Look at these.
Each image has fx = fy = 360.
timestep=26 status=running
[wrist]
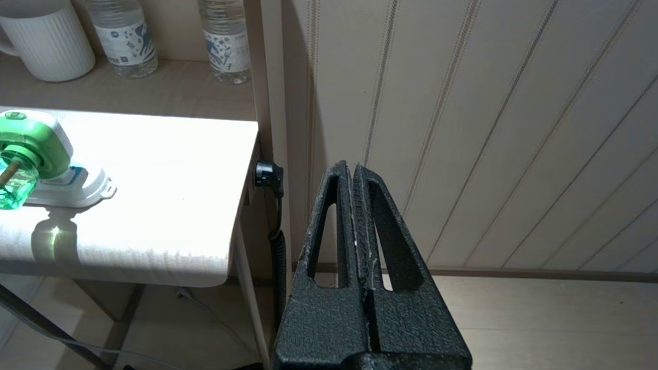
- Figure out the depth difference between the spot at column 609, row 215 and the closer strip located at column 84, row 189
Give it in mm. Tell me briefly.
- About 625mm further away.
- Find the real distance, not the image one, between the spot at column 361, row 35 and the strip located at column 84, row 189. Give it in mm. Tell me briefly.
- About 493mm, straight-line.
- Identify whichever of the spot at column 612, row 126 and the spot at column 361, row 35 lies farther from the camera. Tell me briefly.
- The spot at column 612, row 126, I'd say.
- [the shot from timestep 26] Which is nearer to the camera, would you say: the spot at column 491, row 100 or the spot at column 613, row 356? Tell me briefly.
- The spot at column 491, row 100, I think.
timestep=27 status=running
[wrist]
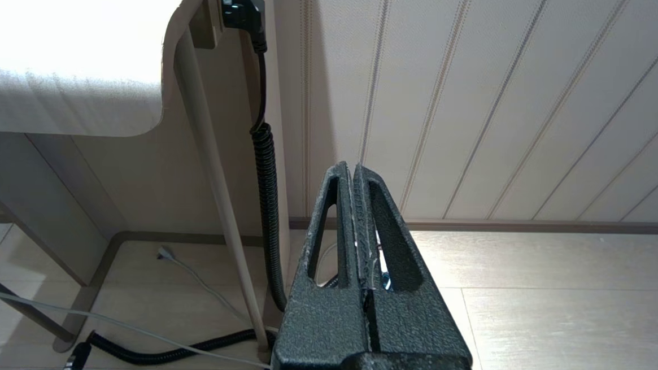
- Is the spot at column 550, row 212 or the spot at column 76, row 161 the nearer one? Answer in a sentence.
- I'd say the spot at column 76, row 161.
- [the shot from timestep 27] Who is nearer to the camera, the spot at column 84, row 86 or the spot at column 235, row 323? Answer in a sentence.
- The spot at column 84, row 86 is closer to the camera.
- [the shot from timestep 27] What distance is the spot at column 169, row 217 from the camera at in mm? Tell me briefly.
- Somewhere near 1016mm.
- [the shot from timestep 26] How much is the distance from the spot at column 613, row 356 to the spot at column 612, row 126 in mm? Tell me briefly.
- Looks like 770mm.
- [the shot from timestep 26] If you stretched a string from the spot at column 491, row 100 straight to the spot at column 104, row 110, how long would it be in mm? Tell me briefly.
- 711mm
